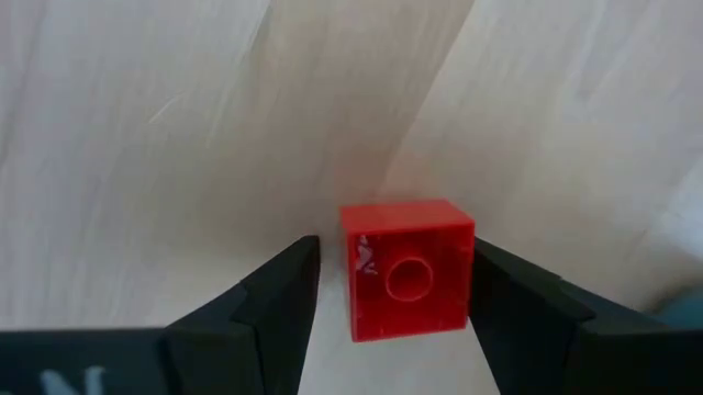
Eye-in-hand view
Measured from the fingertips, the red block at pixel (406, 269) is 1.7 cm away.
